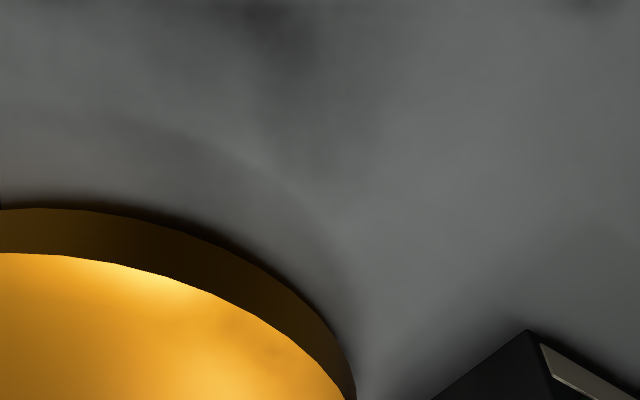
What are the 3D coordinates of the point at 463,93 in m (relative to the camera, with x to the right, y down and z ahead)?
(0.048, -0.035, 0.202)

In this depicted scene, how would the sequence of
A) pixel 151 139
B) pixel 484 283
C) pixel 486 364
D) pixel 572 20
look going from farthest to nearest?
1. pixel 486 364
2. pixel 484 283
3. pixel 151 139
4. pixel 572 20

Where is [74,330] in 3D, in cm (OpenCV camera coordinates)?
(-8.7, 4.6, 21.4)

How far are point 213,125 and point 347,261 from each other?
7.8 centimetres

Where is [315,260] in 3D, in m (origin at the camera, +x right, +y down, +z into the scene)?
(-0.002, 0.024, 0.244)

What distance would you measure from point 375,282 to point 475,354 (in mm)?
66

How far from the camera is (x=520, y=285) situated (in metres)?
0.253

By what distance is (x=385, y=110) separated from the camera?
0.206 meters

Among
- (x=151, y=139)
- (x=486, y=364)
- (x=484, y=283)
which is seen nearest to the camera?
(x=151, y=139)

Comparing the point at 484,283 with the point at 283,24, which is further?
the point at 484,283

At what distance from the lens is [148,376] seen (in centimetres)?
22.8

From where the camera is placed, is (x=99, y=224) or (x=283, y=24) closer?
(x=283, y=24)

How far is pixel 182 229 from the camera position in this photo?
0.235 m

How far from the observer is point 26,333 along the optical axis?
8.47 inches

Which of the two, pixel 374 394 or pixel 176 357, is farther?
pixel 374 394

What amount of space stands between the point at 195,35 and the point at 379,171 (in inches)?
3.11

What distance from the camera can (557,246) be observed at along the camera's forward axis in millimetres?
241

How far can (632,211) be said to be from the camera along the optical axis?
0.231 meters

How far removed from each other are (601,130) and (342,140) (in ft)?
0.295

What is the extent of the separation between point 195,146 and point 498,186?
111 mm

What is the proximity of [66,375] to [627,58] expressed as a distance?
22.6cm

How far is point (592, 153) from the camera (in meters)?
0.216

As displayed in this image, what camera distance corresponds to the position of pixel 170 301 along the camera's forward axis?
21.0 cm
